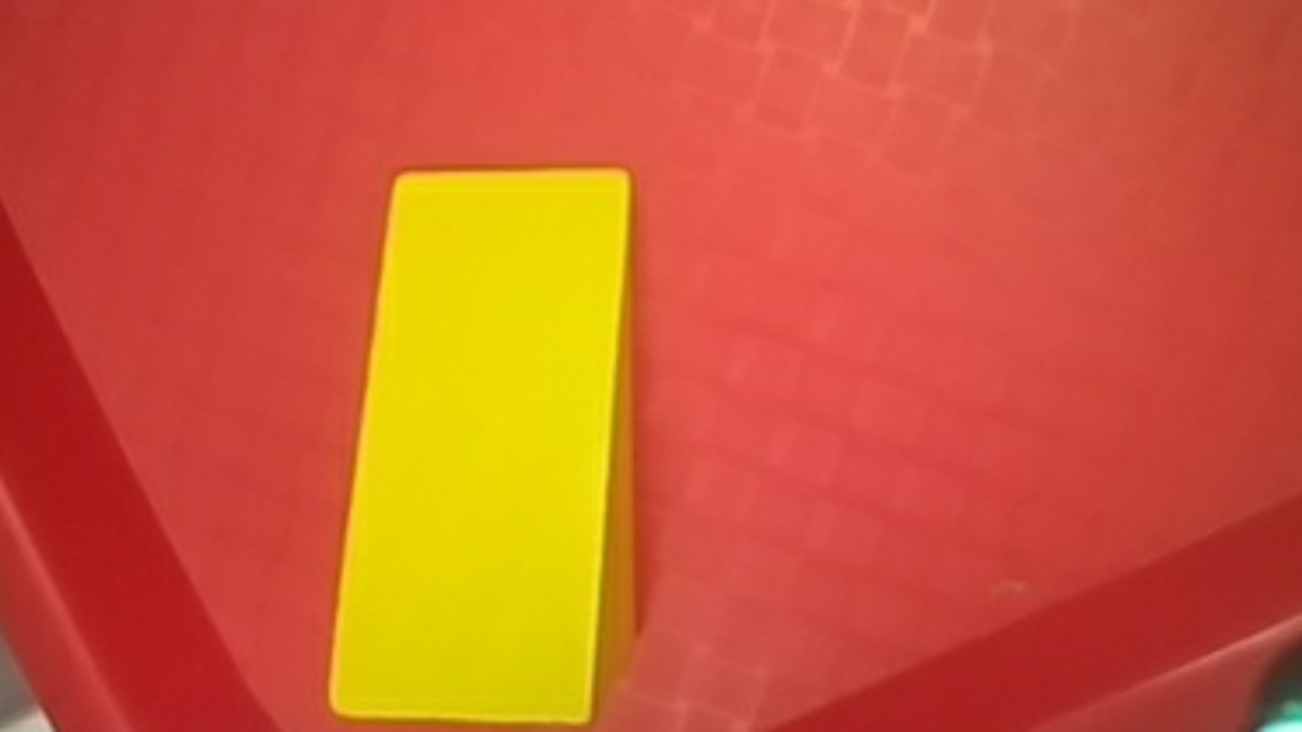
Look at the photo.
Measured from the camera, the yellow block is 15 centimetres away.
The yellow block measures 3 centimetres across.
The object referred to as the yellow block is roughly 7 centimetres long.
